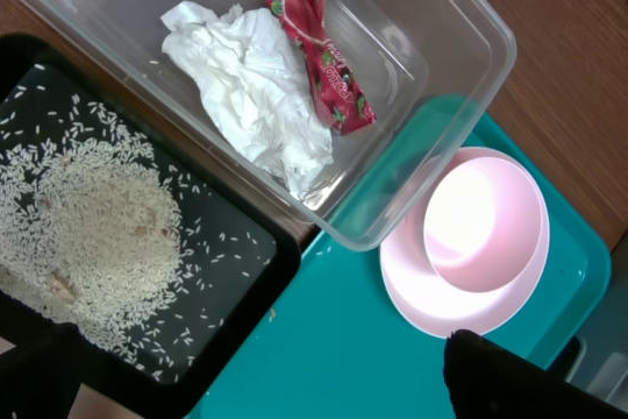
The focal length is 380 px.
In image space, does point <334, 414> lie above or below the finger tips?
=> In the picture, point <334, 414> is below the finger tips.
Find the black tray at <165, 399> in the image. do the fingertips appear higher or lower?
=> The fingertips are higher in the image.
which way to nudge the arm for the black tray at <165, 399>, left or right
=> From what I can see, left.
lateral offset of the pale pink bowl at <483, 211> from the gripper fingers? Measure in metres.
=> Close to 0.217 m right.
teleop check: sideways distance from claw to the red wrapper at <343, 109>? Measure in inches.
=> Just about 2.3 in right.
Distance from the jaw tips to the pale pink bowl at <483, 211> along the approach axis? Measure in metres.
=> The pale pink bowl at <483, 211>: 0.268 m.
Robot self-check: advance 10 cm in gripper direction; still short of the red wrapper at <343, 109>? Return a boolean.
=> true
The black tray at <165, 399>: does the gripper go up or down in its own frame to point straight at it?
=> Move down.
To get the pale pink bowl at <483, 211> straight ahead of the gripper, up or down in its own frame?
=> The gripper should go down.
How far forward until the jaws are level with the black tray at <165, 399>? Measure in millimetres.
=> 153 mm ahead.
